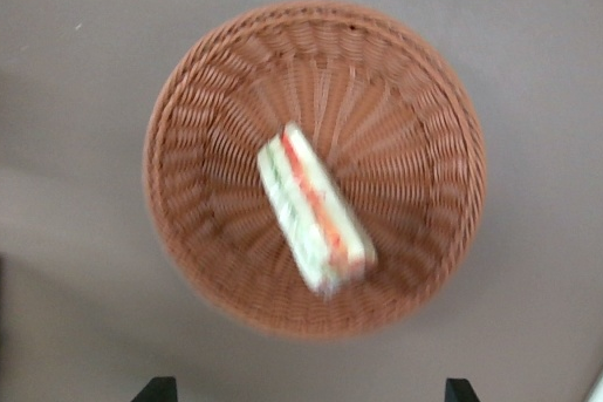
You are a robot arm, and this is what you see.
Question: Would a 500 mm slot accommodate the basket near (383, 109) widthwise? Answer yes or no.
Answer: Yes

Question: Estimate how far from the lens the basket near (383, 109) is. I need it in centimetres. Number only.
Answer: 41.3

